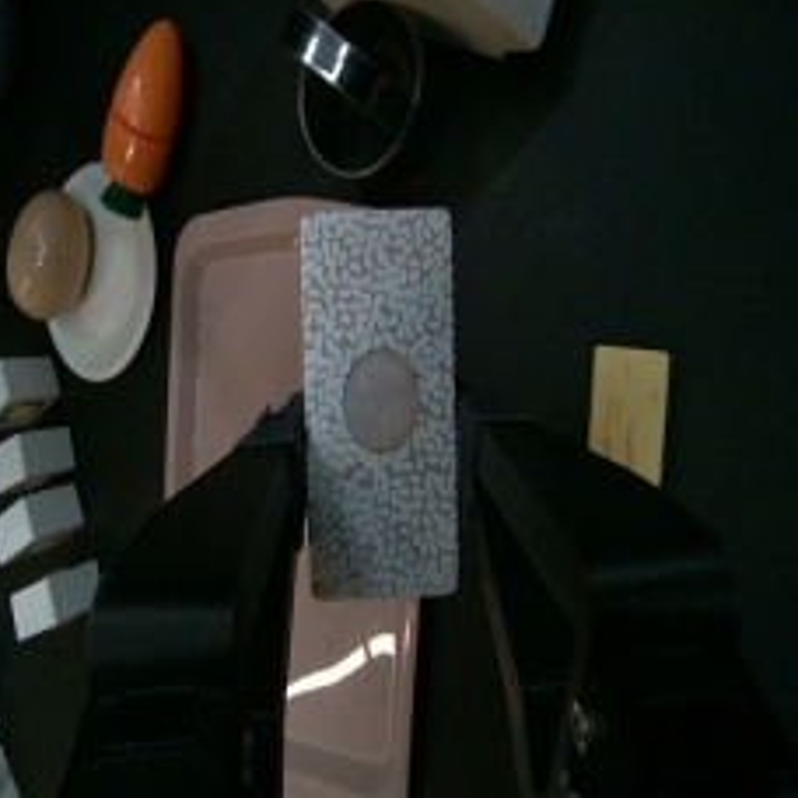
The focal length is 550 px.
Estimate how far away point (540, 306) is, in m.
0.239
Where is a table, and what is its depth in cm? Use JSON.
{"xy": [691, 183], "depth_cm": 21.4}
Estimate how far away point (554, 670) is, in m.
0.102
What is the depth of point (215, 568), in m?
0.076
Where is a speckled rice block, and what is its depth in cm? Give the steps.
Position in the image: (383, 393)
Endpoints: (309, 406), (453, 401)
Size in pixels = sqrt((453 - 309)**2 + (406 - 401)**2) = 144 px
Real size ~ 3.2 cm
Distance from the camera = focal length * real size / size in pixels = 550 * 3.2 / 144 = 12.2 cm
